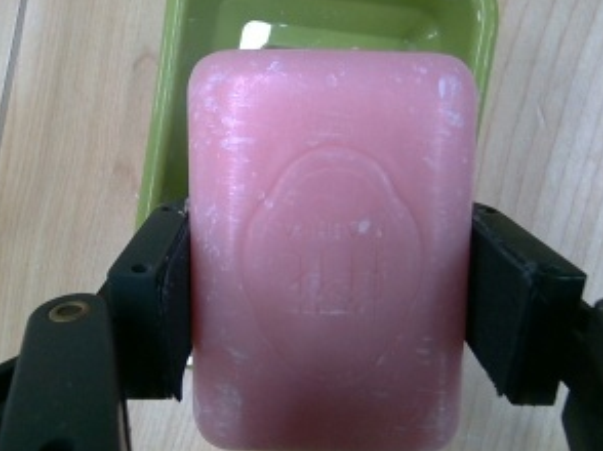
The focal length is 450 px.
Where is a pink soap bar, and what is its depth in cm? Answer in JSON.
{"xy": [333, 132], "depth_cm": 6.9}
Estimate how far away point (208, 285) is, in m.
0.076
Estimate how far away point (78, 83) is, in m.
0.165
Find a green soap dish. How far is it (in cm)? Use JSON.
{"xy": [392, 13], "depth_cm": 13.4}
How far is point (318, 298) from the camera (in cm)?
7.5
